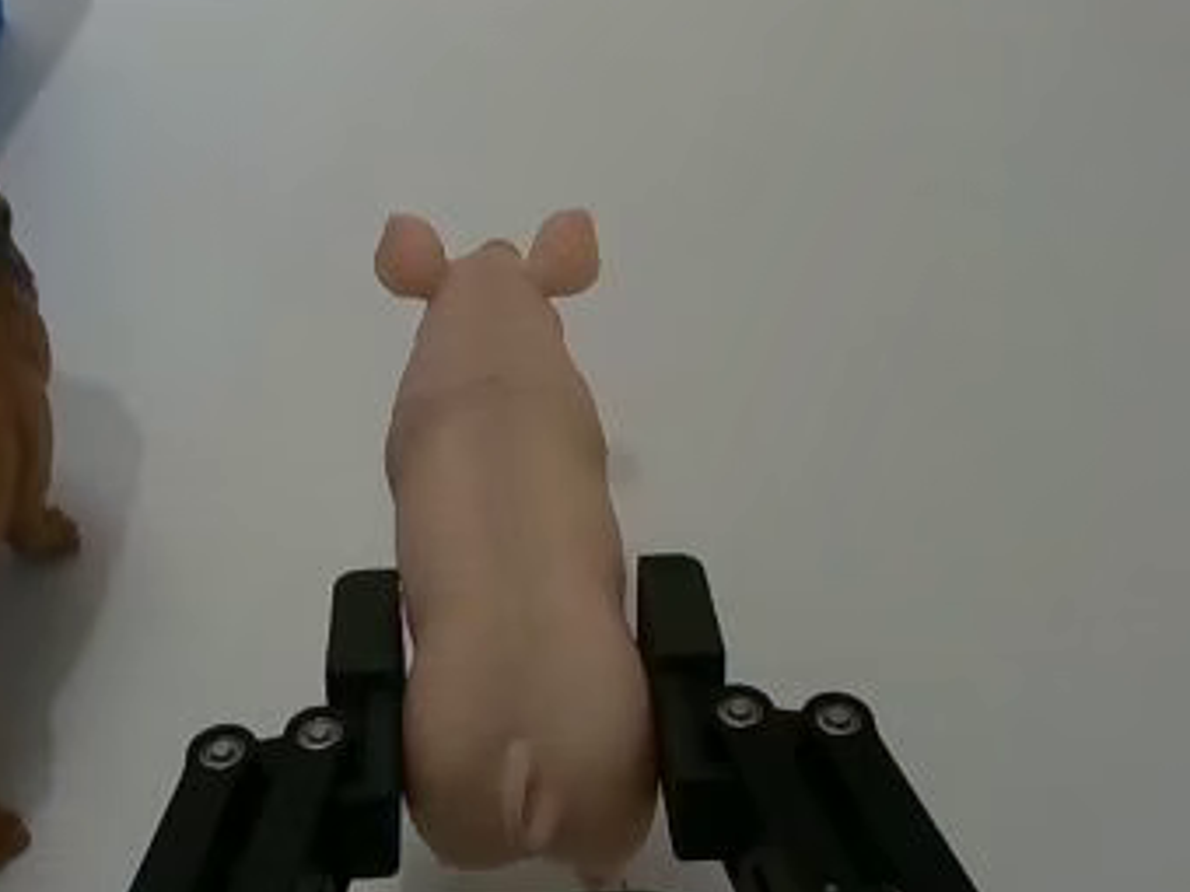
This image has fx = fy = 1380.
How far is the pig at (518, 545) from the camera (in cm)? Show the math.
Actual size: about 2.7 cm
Edges: (395, 554), (622, 539)
Size in pixels = sqrt((622 - 395)^2 + (554 - 539)^2) = 227 px
Depth = focal length * actual size / size in pixels = 1380 * 2.7 / 227 = 16.4 cm
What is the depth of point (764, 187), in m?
0.272
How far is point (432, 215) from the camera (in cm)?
27.0
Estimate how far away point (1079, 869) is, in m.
0.189
